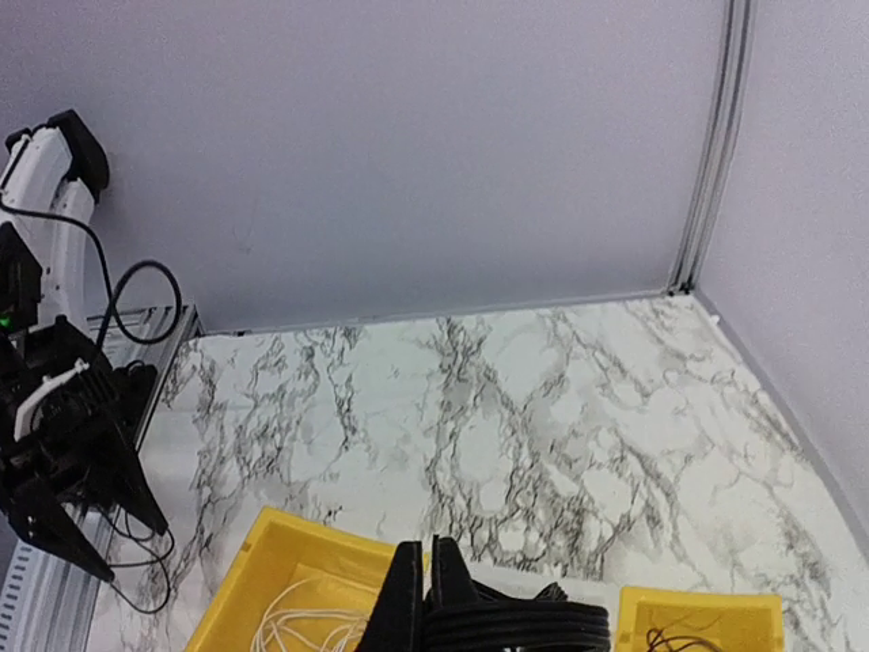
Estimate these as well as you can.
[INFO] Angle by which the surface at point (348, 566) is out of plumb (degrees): 1
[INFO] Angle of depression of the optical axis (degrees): 39
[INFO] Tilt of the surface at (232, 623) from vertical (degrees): 3
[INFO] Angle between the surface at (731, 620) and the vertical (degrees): 24
